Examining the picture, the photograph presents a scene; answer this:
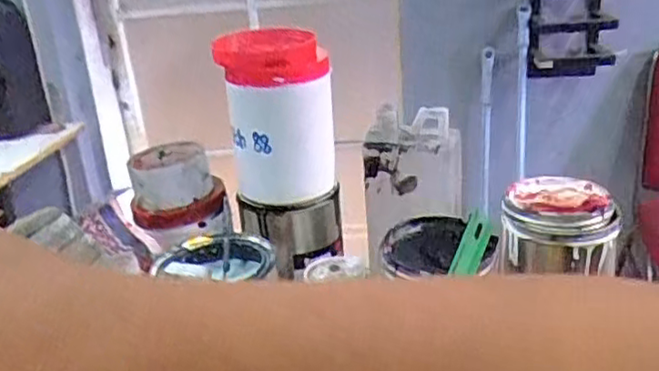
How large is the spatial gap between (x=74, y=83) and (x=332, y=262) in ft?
4.996

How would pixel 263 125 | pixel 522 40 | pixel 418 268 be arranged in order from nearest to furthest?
pixel 418 268 → pixel 263 125 → pixel 522 40

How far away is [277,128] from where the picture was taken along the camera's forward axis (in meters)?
0.643

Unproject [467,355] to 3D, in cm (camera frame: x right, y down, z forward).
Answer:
(4.4, 5.5, 21.7)

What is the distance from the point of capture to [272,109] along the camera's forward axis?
629mm

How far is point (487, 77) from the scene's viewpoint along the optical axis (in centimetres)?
200.6

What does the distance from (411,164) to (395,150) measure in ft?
0.071

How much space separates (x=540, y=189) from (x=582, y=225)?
0.076 meters

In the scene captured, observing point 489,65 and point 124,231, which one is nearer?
point 124,231

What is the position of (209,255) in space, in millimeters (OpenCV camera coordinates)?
(-116, 68, 650)

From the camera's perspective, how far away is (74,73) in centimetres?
192.9

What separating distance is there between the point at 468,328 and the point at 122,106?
80.44 inches

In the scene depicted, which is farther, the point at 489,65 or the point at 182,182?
the point at 489,65

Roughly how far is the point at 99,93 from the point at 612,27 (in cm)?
142.5

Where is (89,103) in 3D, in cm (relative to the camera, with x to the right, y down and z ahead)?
(-71.3, -24.5, 199.6)

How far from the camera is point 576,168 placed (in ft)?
7.734

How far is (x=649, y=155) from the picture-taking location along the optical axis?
2.196 meters

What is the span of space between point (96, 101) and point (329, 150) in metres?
1.520

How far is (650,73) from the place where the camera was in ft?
6.198

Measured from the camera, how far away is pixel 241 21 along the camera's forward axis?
2.119 metres

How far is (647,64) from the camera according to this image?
6.104 feet

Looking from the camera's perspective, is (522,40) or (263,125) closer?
(263,125)

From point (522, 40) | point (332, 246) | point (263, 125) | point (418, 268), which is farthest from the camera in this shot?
point (522, 40)
